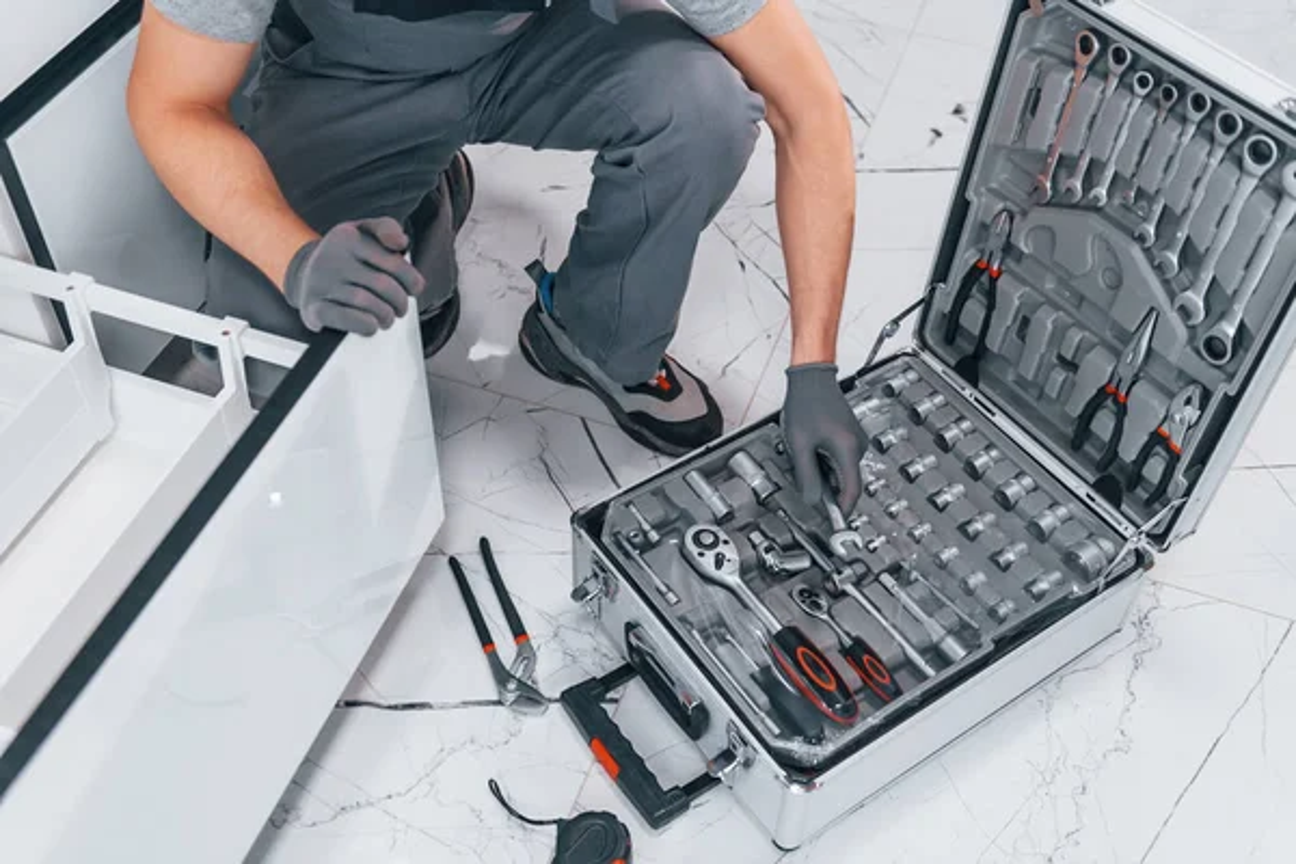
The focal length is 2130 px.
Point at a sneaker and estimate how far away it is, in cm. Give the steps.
Position in the image: (420, 223)
Endpoints: (430, 357), (461, 150)
Apparent span = √((461 - 430)² + (357 - 150)²) = 209 px
Actual span ≈ 25.1 cm
Depth = focal length × actual span / apparent span = 2130 × 25.1 / 209 = 255.8 cm
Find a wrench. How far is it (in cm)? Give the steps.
Position in the image: (1227, 225)
Endpoints: (1184, 322), (1266, 137)
Apparent span = √((1266 - 1184)² + (322 - 137)²) = 202 px
Actual span ≈ 18.4 cm
Depth = focal length × actual span / apparent span = 2130 × 18.4 / 202 = 194.0 cm
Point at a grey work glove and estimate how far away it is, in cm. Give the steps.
Position in the image: (821, 435)
Endpoints: (806, 363), (845, 513)
Apparent span = √((845 - 806)² + (513 - 363)²) = 155 px
Actual span ≈ 15.6 cm
Depth = focal length × actual span / apparent span = 2130 × 15.6 / 155 = 214.4 cm
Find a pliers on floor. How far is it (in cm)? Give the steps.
Position in the image: (525, 653)
Endpoints: (480, 543), (532, 713)
Apparent span = √((532 - 480)² + (713 - 543)²) = 178 px
Actual span ≈ 18.5 cm
Depth = focal length × actual span / apparent span = 2130 × 18.5 / 178 = 221.4 cm
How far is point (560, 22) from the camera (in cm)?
226.2
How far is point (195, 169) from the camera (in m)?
2.00
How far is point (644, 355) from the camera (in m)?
2.35
